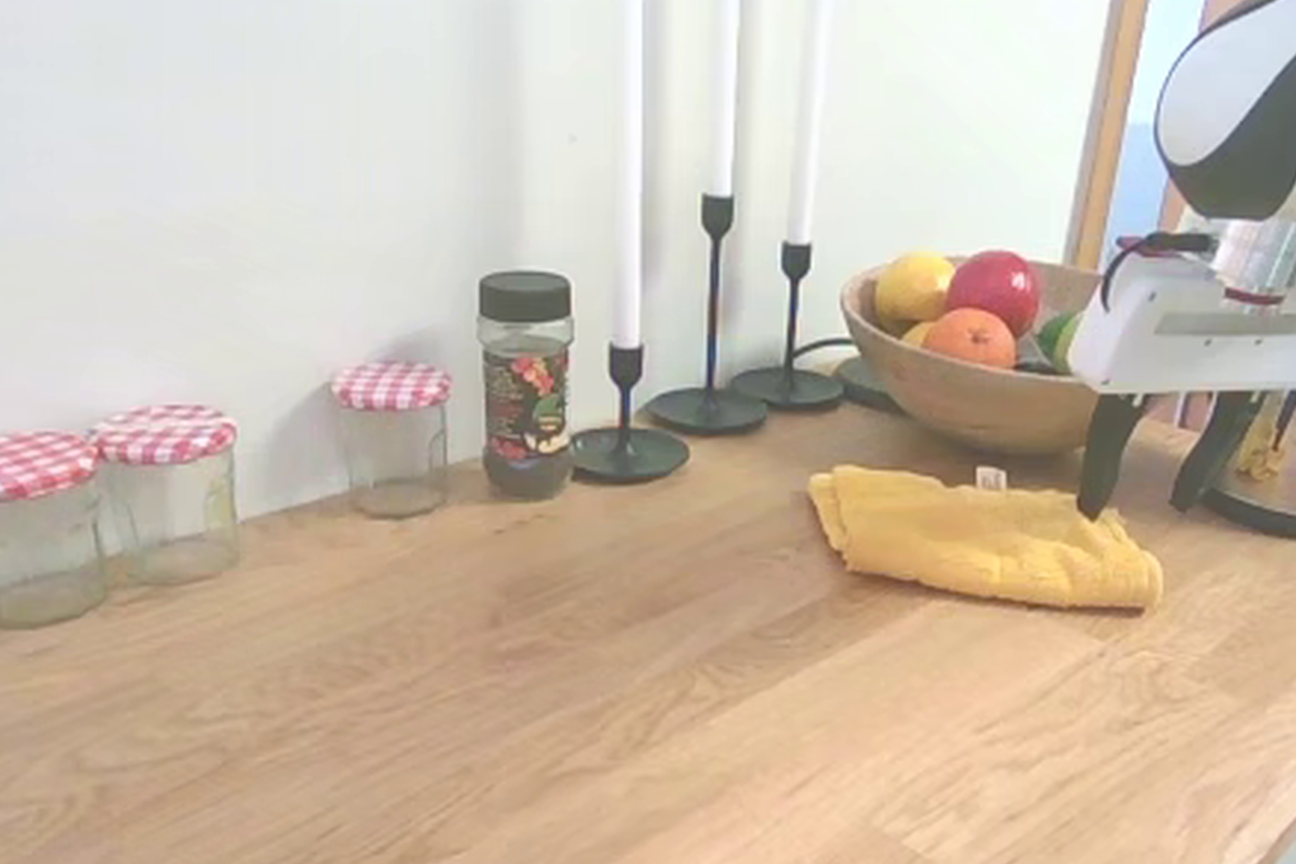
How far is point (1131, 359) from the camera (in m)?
0.69
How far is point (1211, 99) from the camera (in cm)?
54.0
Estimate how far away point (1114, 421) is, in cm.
73.6
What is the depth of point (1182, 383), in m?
0.72
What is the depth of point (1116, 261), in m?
0.66
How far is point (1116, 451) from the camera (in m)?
0.74
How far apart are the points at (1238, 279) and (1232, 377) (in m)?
0.08
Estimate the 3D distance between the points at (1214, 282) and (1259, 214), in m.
0.12
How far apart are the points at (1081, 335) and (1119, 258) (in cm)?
5.3
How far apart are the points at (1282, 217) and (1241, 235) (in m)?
0.09
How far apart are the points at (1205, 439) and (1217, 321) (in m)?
0.11
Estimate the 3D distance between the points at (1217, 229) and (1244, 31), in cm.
15.9
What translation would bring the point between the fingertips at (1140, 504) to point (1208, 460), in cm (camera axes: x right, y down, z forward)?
4.2, -3.0, -1.0
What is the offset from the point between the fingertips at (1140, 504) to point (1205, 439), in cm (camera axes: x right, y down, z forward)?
4.1, -4.4, -0.9
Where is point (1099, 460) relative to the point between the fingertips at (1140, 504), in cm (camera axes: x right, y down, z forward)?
-4.2, -2.9, -3.7
